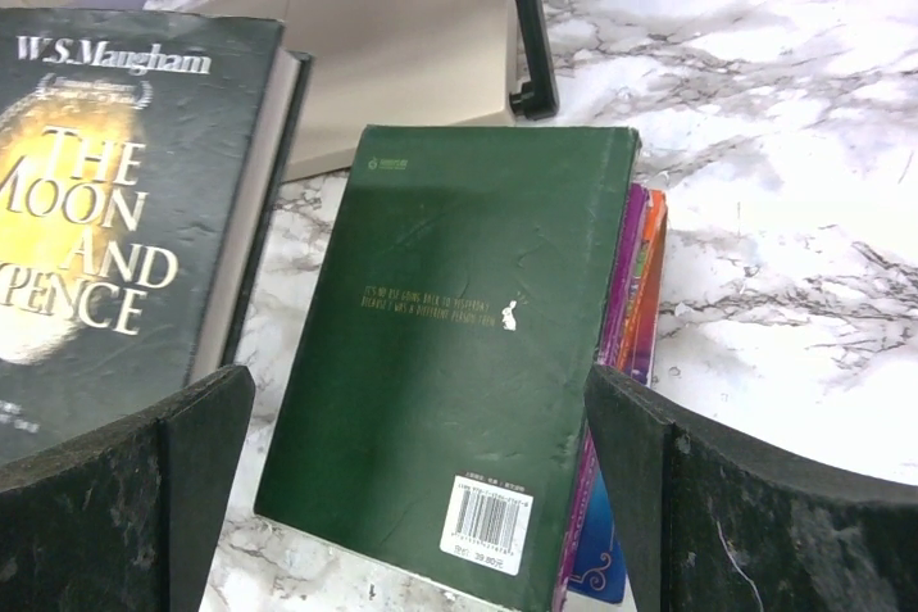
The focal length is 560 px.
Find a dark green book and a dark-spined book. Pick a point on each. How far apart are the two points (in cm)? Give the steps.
Dark green book: at (422, 471), depth ≈ 24.7 cm
Dark-spined book: at (78, 262), depth ≈ 20.3 cm
Difference across the image ≈ 15.4 cm
Depth difference = 24.7 − 20.3 = 4.4 cm
Distance = √(difference across the image² + depth difference²) = √(15.4² + 4.4²) = 16.0 cm
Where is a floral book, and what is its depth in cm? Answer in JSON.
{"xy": [596, 580], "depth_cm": 26.1}
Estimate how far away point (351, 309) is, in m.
0.28
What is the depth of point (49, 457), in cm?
8.4
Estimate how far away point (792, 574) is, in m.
0.06
